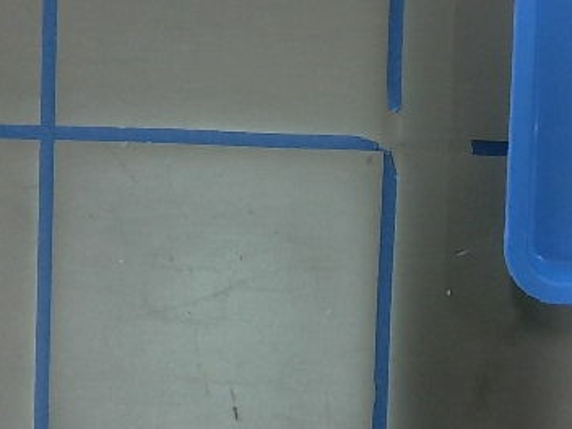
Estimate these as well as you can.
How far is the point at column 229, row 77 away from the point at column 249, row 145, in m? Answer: About 0.049 m, straight-line.
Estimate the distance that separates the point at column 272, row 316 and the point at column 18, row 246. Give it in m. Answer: Just about 0.186 m.
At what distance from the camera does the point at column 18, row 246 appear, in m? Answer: Close to 0.558 m.
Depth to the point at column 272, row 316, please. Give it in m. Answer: Somewhere near 0.541 m.
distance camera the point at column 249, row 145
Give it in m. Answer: Depth: 0.532 m.
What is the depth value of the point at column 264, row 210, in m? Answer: Roughly 0.535 m.
